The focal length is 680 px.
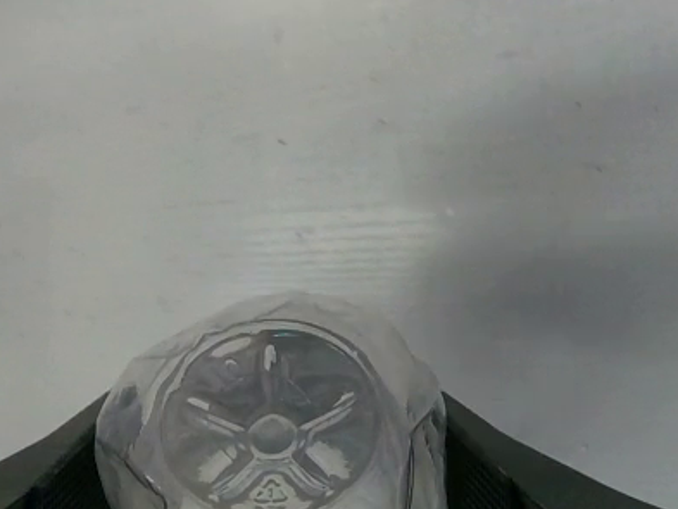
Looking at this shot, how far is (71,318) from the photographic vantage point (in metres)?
0.286

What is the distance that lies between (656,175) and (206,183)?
0.136 metres

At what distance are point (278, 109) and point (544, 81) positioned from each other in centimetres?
7.8

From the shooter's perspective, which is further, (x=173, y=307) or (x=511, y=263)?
(x=173, y=307)

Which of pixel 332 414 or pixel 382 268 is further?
pixel 382 268

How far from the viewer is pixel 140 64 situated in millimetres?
229

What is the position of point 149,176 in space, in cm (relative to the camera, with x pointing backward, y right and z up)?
(-24.2, -6.8, 2.8)

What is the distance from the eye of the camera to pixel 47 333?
0.972 feet

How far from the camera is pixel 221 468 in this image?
0.101 metres

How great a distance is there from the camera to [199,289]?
24.7 cm

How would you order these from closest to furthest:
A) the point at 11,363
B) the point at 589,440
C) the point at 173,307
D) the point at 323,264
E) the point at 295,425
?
the point at 295,425, the point at 589,440, the point at 323,264, the point at 173,307, the point at 11,363

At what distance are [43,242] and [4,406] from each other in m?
0.109

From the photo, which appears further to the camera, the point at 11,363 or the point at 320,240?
the point at 11,363

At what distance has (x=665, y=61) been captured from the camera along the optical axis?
164mm

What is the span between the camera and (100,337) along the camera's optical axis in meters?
0.280

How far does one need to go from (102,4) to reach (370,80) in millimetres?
100

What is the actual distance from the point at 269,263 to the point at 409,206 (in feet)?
0.180

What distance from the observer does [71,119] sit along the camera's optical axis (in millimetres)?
250

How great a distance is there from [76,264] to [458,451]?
20.9 cm

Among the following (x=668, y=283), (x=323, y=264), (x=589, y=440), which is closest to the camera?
(x=668, y=283)

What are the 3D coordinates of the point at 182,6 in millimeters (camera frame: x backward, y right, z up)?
(-215, -50, 78)

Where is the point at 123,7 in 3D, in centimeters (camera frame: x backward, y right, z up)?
(-22.5, -7.2, 8.2)

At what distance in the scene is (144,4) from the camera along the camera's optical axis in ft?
0.726
